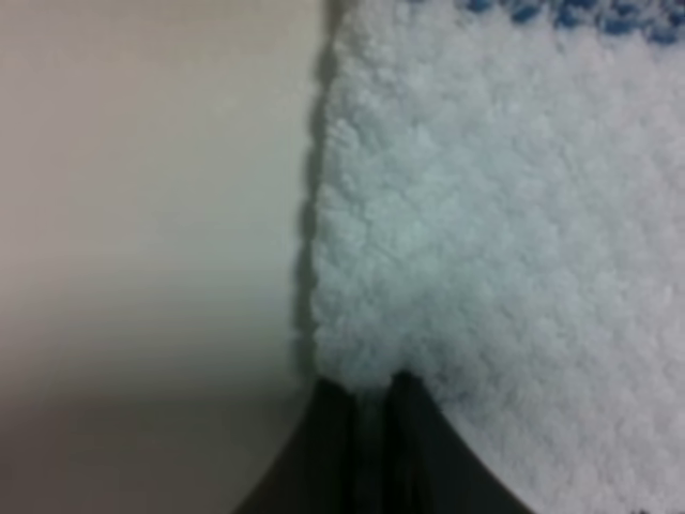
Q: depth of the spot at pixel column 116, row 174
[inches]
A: roughly 4.1 in
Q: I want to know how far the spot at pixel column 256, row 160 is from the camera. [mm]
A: roughly 106 mm
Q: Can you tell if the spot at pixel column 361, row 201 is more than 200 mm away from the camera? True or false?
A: false
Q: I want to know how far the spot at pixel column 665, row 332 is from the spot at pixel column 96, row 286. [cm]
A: roughly 9.9 cm
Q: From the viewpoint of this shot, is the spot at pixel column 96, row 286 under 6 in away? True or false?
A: true
